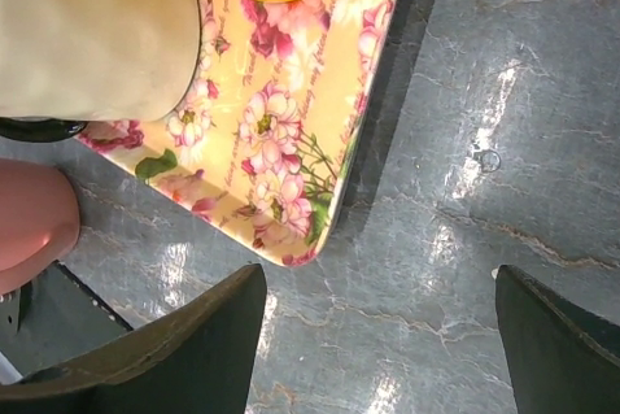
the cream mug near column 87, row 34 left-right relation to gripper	left
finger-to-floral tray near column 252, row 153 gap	11.1 centimetres
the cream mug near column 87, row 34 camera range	19.6 centimetres
